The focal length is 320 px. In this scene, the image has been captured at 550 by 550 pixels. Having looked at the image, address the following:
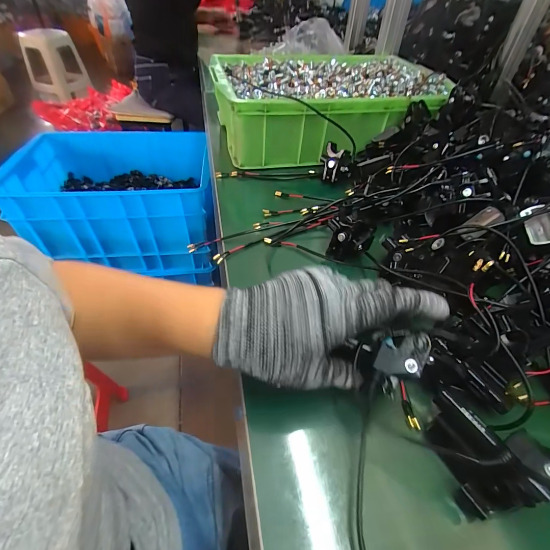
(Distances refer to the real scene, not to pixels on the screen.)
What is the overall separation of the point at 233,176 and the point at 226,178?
14 mm

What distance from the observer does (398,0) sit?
60.4 cm

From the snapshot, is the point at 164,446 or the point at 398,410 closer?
the point at 398,410

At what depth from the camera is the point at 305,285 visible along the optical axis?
0.243 metres

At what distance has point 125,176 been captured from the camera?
1079 mm

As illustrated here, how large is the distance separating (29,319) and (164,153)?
103.8cm

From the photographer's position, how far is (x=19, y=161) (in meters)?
0.976

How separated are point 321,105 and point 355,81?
5.19 inches

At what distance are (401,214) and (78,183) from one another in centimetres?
106.8

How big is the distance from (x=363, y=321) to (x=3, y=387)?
7.70 inches

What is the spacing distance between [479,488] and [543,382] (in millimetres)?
130

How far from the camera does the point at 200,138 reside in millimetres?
1003

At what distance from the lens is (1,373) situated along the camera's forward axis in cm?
14.6

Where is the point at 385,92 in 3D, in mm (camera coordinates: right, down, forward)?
(191, -315, 550)

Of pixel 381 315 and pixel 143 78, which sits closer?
pixel 381 315

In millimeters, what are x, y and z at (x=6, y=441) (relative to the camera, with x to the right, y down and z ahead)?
(-114, 71, 136)

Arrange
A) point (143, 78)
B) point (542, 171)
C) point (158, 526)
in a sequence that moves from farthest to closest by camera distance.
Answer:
point (143, 78) > point (542, 171) > point (158, 526)

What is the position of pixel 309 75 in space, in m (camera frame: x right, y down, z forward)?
(0.063, -0.367, 0.584)

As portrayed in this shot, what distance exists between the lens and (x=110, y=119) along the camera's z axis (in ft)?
5.110

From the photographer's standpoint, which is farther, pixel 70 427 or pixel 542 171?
pixel 542 171

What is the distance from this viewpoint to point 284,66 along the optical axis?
1.920ft

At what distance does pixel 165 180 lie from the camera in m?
1.113

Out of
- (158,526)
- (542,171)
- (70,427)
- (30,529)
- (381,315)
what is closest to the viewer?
(30,529)
